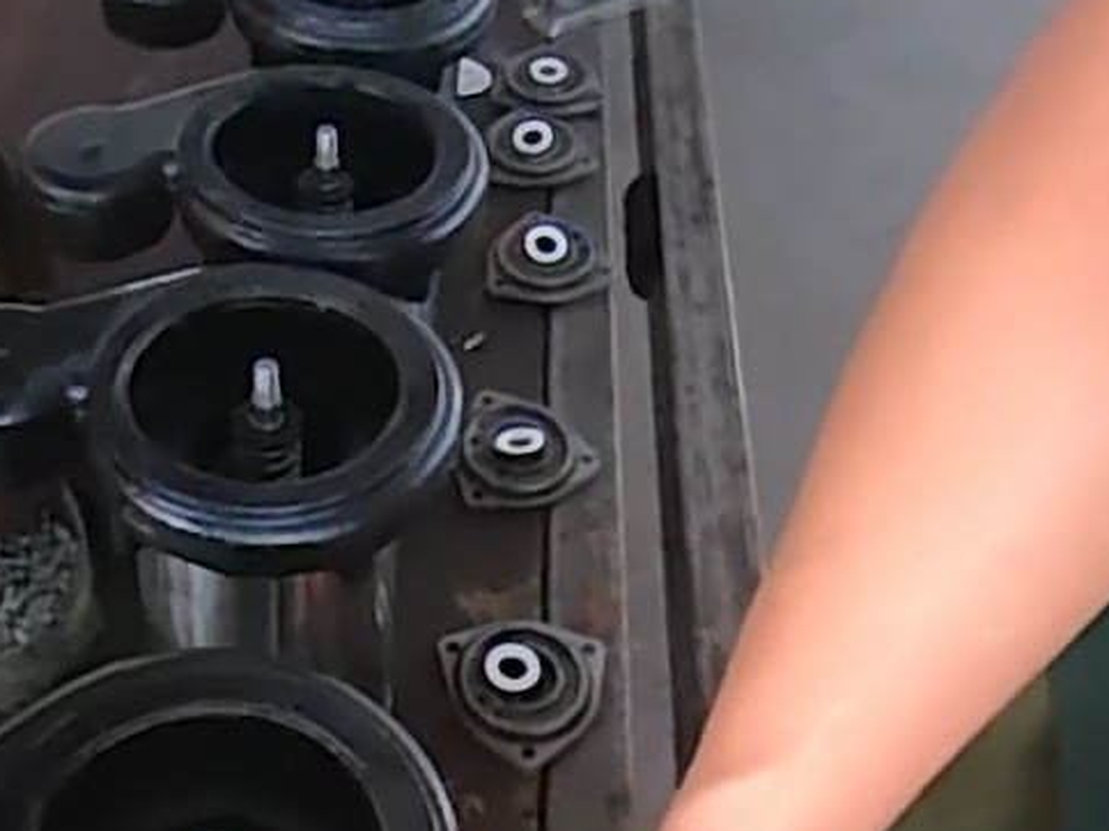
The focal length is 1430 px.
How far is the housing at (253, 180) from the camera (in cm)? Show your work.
Endpoints: (24, 138), (486, 192)
Physical span ≈ 17.7 cm
Apparent span = √((486 - 24)² + (192 - 138)²) = 465 px
Depth = focal length × physical span / apparent span = 1430 × 17.7 / 465 = 54.4 cm
